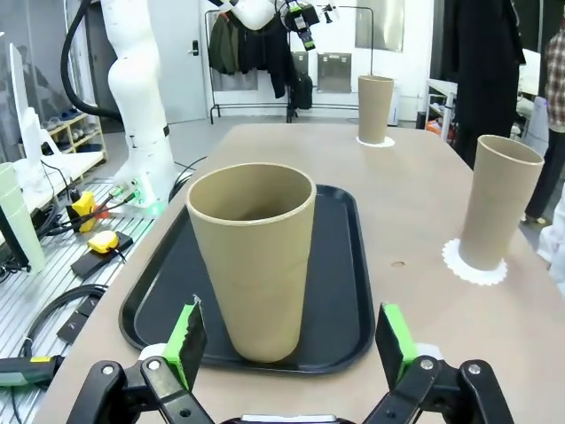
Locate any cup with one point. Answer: column 252, row 256
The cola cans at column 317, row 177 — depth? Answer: I'd need a view that shows the cola cans, and this one doesn't.
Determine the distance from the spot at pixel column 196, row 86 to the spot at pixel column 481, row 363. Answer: 167.8 in
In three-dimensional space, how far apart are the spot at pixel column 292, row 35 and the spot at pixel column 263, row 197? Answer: 148.7 in
